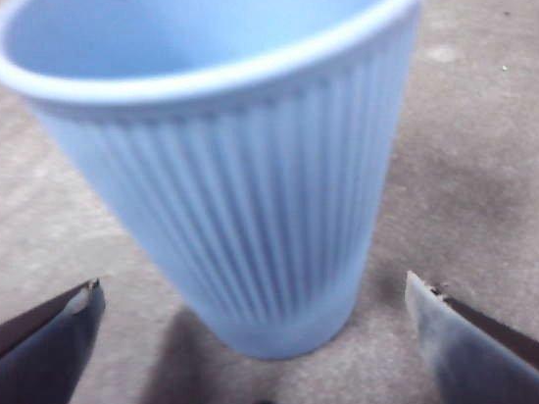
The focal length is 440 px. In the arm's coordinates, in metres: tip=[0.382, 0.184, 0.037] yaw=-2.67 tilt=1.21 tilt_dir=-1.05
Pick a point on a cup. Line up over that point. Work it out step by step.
Cup: at (223, 159)
Going straight down, the gripper lands at: (266, 332)
Error right in the picture: about 0.002 m
Error up in the picture: about -0.027 m, after correcting for the viewing angle (in raw pixels, the point is above the landing spot)
Picture right, in the arm's axes = (cos(yaw), sin(yaw)) = (cos(-2.67), sin(-2.67)) = (-0.891, -0.454)
Picture up, in the arm's axes = (-sin(yaw), cos(yaw)) = (0.454, -0.891)
Move = error right * picture right + error up * picture up = 0.002 * (-0.891, -0.454) + (-0.027) * (0.454, -0.891) = (-0.014, 0.023) m
New position = tip + move = (0.382, 0.184) + (-0.014, 0.023) = (0.368, 0.207) m
Distance to move = sqrt((-0.014)^2 + 0.023^2) = 0.027 m
Lined up before moving (within 0.02 m)? 0.027 >= 0.02, so no
